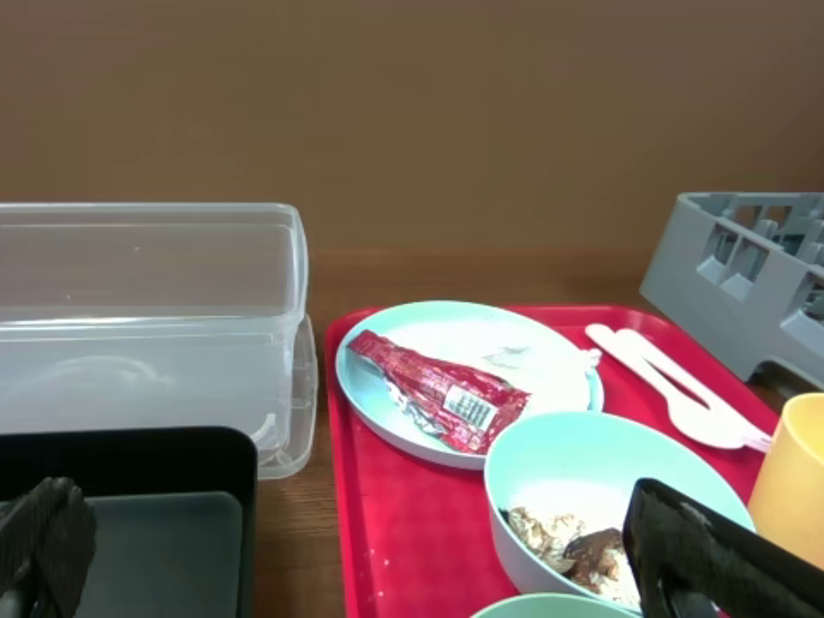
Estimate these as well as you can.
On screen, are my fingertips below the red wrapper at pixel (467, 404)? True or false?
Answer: True.
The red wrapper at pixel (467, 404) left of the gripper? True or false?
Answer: False.
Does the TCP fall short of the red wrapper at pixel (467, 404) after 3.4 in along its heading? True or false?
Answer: True.
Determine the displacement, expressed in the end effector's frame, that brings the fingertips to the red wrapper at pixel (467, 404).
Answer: 2.7 in right / 5.3 in down / 8.5 in forward.
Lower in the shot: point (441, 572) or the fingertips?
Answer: Point (441, 572).
